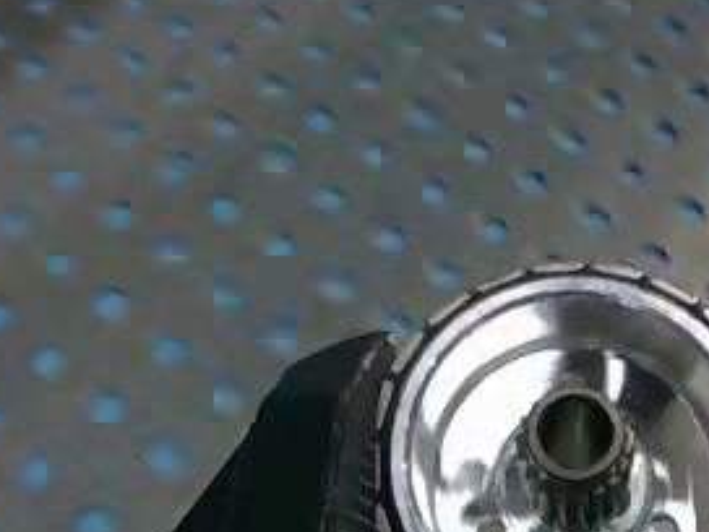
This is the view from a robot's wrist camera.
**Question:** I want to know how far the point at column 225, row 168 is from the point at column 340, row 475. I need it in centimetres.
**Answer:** I'd say 18.9 cm.

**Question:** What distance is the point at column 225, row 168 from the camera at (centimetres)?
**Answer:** 26.4 cm.

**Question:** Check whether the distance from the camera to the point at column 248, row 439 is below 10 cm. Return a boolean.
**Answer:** True

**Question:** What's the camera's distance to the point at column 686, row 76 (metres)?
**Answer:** It's 0.275 m away.

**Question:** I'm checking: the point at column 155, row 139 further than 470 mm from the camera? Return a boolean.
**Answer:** False

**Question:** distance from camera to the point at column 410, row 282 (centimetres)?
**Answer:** It's roughly 24.4 cm from the lens.

